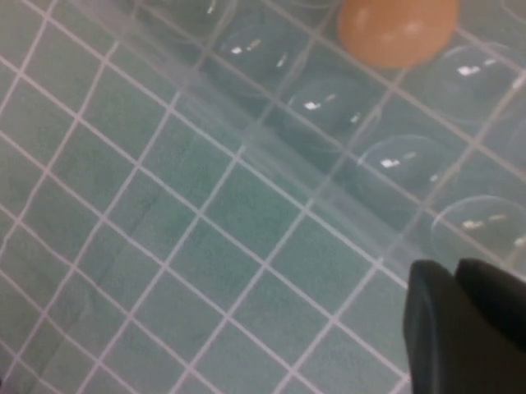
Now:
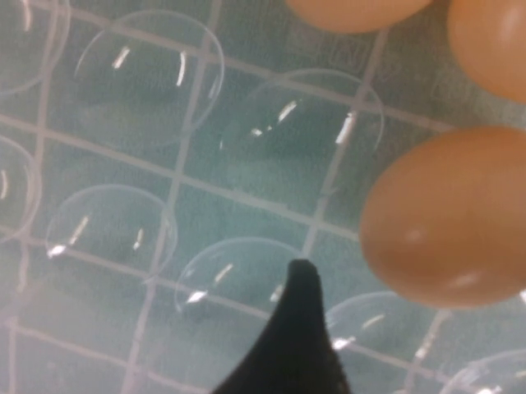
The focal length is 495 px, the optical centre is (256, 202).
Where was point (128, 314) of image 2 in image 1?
[182, 72]
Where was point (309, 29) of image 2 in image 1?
out of view
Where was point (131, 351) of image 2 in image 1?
[174, 99]
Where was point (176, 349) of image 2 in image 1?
[203, 103]
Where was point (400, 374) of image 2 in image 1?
[336, 151]
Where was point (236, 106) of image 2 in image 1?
out of view
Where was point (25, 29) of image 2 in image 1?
out of view
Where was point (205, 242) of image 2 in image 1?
[247, 32]
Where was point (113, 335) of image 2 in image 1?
[166, 84]
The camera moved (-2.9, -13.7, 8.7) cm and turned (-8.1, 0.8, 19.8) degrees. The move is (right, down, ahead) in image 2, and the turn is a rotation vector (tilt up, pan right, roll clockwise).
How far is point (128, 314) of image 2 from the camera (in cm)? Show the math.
Same point in image 1: (182, 72)
Lens distortion: small
Corrected for the turn = (182, 72) rotated by (8.1, -0.8, -19.8) degrees = (118, 31)
Parallax in y = 31 - 314 = -283 px
Pixels from centre = 31 - 202 = -171 px
Depth = (focal length * move down - pixels from centre * move ahead) / parallax = (495 * (-13.7) - (-171) * 8.7) / (-283) = (-6781.5 - (-1487.7)) / (-283) = -5293.8 / (-283) = 18.7 cm
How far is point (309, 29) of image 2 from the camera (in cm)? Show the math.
Same point in image 1: out of view, so can't triangulate
Depth by eye ≈ 14.4 cm
